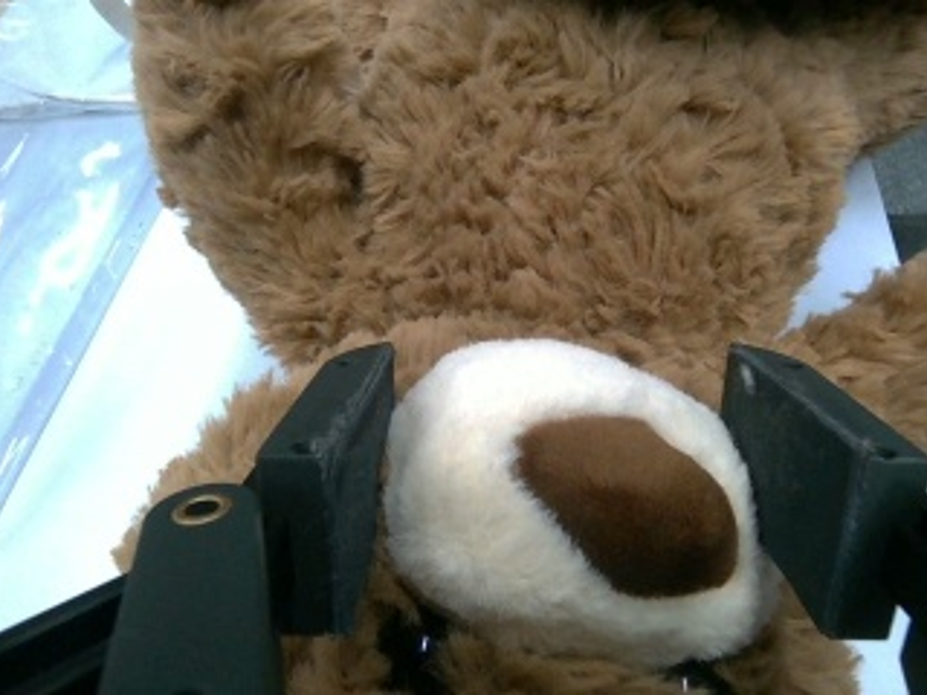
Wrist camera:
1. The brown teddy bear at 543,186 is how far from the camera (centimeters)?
15 centimeters
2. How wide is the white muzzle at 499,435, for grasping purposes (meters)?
0.05 meters
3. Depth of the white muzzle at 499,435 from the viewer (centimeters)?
9 centimeters
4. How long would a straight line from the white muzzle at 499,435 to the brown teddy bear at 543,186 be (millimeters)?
80 millimeters
